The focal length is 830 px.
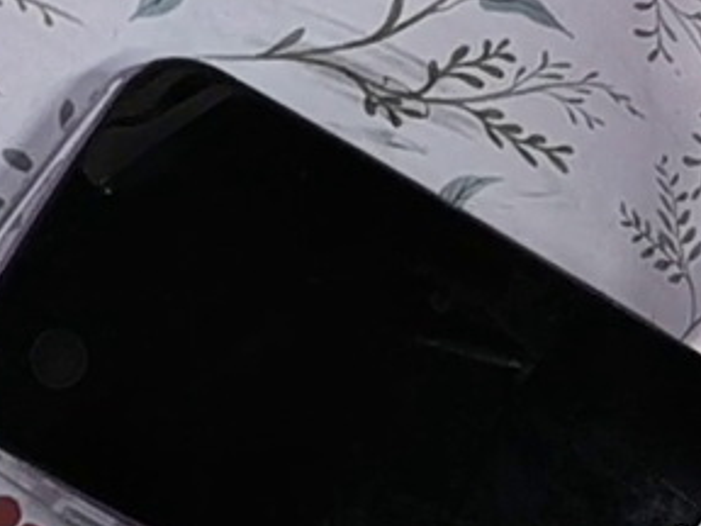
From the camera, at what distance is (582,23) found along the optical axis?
208 millimetres

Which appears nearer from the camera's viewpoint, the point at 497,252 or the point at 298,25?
the point at 497,252

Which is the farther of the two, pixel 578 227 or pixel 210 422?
pixel 578 227

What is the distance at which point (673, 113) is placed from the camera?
0.21 metres

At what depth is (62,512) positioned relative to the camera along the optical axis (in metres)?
0.12

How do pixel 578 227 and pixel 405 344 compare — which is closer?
pixel 405 344

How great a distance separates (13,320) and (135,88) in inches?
1.66

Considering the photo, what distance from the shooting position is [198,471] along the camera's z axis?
4.54 inches

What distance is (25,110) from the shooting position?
0.458ft

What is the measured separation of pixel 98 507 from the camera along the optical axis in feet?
0.36

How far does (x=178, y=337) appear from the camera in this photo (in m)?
0.12

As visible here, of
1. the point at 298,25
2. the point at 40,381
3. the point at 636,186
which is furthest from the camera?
the point at 636,186

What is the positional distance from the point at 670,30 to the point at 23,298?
0.19m

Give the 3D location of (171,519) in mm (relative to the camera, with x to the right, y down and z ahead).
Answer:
(-25, 36, 112)

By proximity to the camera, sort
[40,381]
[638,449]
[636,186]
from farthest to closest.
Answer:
1. [636,186]
2. [638,449]
3. [40,381]

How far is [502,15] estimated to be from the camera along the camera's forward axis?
197 mm

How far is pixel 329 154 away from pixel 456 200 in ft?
0.14

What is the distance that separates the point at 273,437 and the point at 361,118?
74 millimetres

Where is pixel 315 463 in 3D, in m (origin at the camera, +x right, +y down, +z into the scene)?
(-0.005, 0.030, 0.121)

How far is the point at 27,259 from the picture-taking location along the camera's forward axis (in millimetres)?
116

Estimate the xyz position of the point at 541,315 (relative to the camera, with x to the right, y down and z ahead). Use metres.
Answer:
(0.033, 0.009, 0.141)

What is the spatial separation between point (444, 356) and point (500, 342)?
1.1 centimetres

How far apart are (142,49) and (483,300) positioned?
0.262 ft
